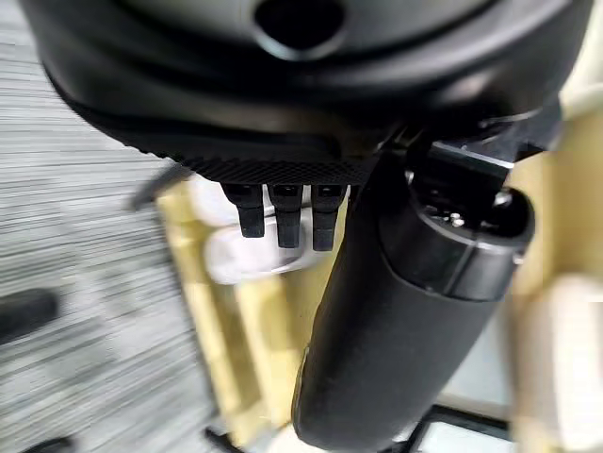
1. How far does point (x=30, y=241) lie from the point of view of this shot?
a. 48.9 cm
b. 74.5 cm
c. 32.1 cm
d. 21.1 cm
a.
2. How far does point (x=407, y=370) lie from the point of view of this shot?
a. 6.3 cm
b. 4.2 cm
c. 14.3 cm
d. 9.5 cm
a.
3. How far does point (x=102, y=77) lie from the point of view of this shot?
a. 7.8 cm
b. 23.1 cm
c. 4.5 cm
d. 13.4 cm
c.
4. How far does point (x=42, y=322) lie from the point of view of this shot?
a. 92.8 cm
b. 48.7 cm
c. 25.5 cm
d. 176.9 cm
b.
5. How far does point (x=34, y=279) lie from the point of view of this shot?
a. 31.3 cm
b. 20.0 cm
c. 48.9 cm
d. 12.8 cm
c.
6. How far does point (x=40, y=226) lie from the point of view of this shot?
a. 50.0 cm
b. 104.2 cm
a.
7. Please report the distance between the lens and point (x=358, y=167).
a. 6.8 cm
b. 10.2 cm
a.
8. Length of the straight line joining point (x=42, y=322) and point (x=407, y=370)?
a. 65.5 cm
b. 36.7 cm
a.
